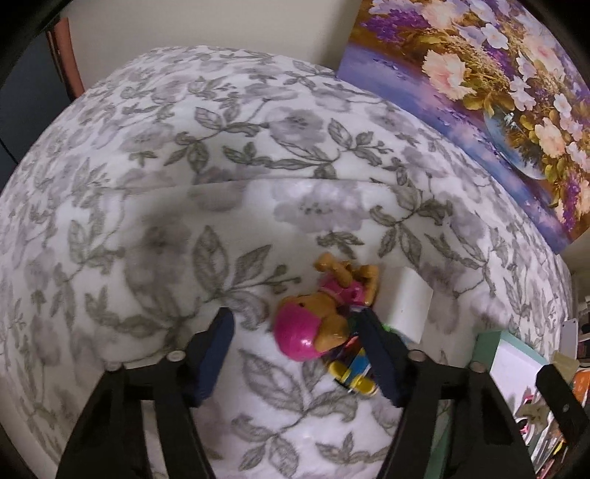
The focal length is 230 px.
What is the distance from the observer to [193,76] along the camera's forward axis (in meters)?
0.239

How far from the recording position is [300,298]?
4.94 inches

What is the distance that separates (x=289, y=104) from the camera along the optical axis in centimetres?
22.5

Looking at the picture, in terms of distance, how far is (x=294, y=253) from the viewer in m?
0.162

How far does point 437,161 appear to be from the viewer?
0.228 m

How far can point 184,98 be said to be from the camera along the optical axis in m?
0.215

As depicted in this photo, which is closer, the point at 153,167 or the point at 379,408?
the point at 379,408

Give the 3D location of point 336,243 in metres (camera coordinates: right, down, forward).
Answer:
(0.032, -0.008, 0.169)

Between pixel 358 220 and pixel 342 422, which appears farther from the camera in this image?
pixel 358 220

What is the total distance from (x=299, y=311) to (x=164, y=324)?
0.094 meters

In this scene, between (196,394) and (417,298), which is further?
(417,298)

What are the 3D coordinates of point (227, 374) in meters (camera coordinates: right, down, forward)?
(-0.043, 0.078, 0.126)

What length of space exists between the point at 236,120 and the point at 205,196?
110 mm

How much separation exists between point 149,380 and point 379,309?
0.126 metres

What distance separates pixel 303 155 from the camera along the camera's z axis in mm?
196

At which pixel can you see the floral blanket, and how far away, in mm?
[258,184], 162 mm

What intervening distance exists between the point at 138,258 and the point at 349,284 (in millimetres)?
151

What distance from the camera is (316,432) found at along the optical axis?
0.118 meters
